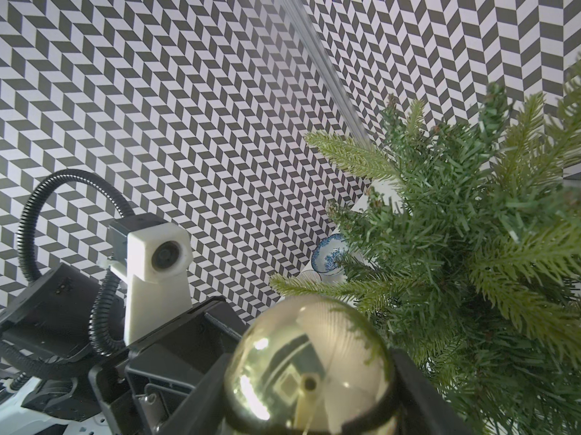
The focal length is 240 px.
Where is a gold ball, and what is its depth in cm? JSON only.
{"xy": [310, 373], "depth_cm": 6.5}
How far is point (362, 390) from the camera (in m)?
0.065
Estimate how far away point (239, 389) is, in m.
0.067
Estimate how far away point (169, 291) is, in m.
0.182
